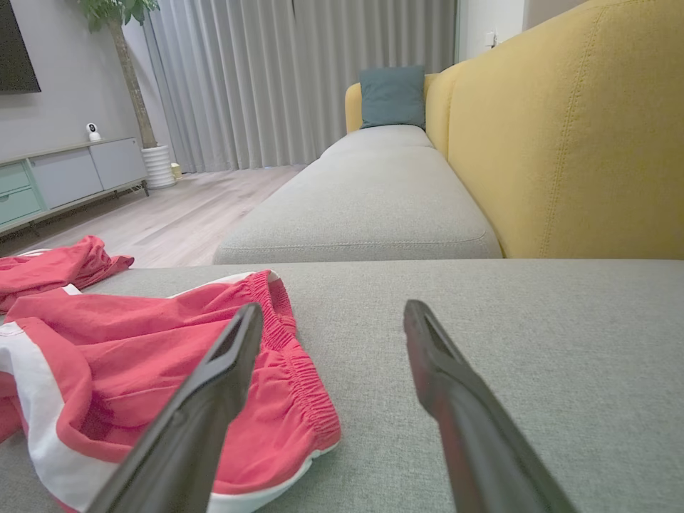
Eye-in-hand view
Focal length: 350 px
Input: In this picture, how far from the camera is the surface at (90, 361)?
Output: 0.214 meters
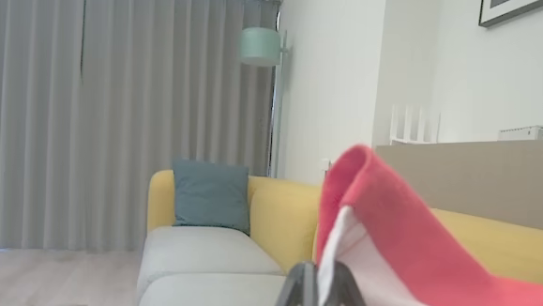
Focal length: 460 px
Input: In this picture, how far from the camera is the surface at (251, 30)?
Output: 3.397 meters
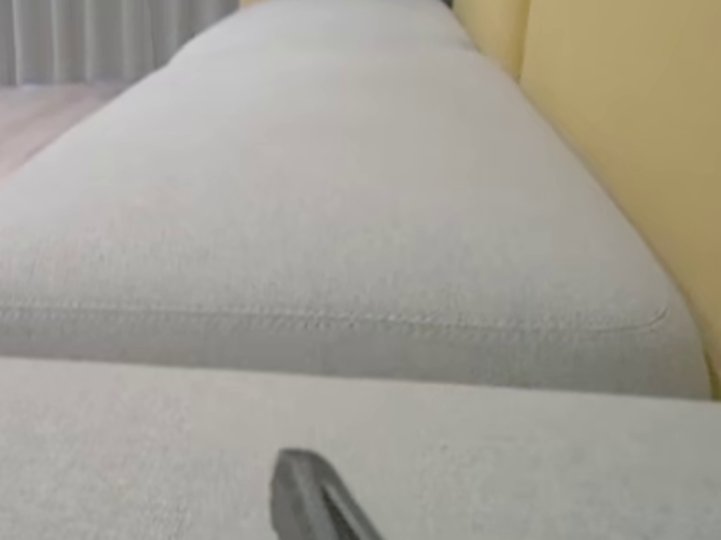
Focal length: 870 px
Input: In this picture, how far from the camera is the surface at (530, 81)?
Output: 1.389 meters
